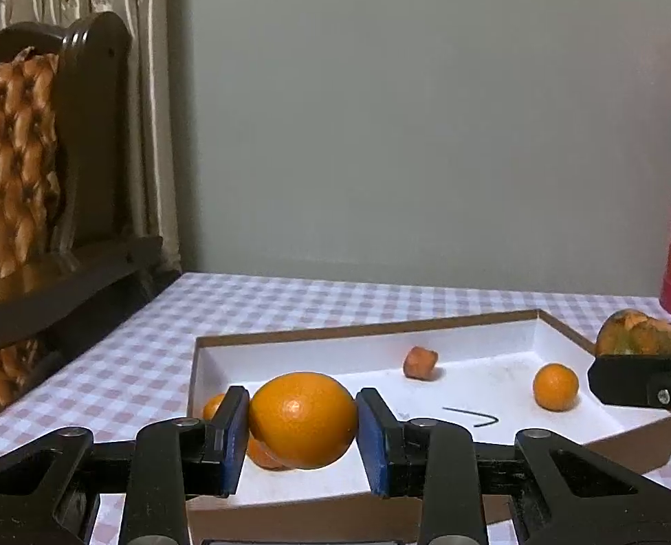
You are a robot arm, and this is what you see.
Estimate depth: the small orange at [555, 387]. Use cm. 37.6
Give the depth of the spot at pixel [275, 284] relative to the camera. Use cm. 69.4
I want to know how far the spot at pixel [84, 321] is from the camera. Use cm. 57.8
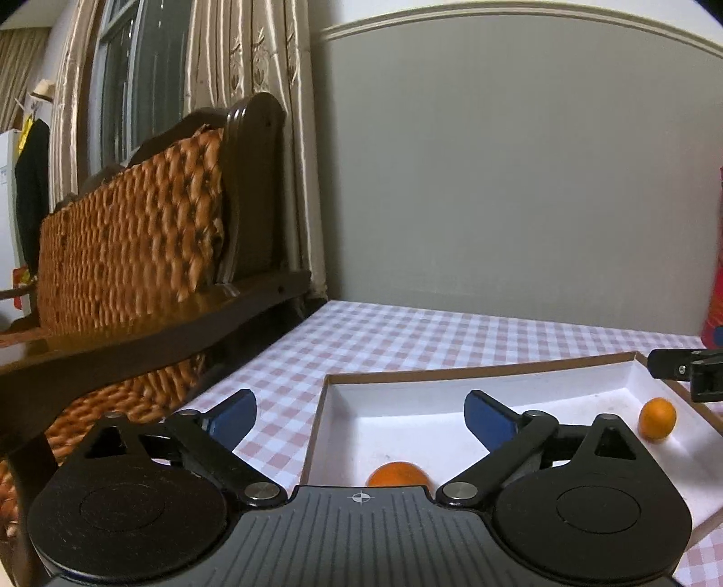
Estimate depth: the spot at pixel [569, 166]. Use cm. 42.5
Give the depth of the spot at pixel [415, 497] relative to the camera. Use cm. 6.0
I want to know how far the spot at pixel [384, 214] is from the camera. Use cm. 58.9
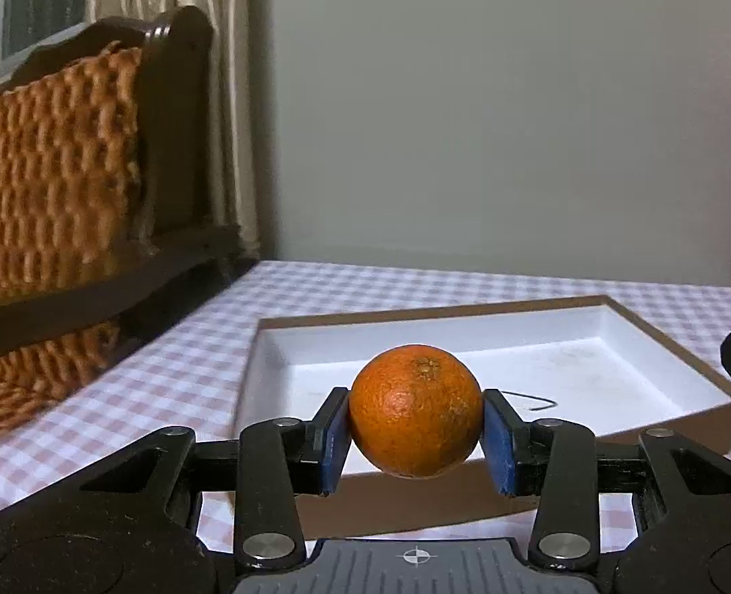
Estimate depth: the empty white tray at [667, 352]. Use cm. 35.3
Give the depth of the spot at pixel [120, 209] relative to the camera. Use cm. 61.7
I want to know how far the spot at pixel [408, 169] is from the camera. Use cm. 70.7
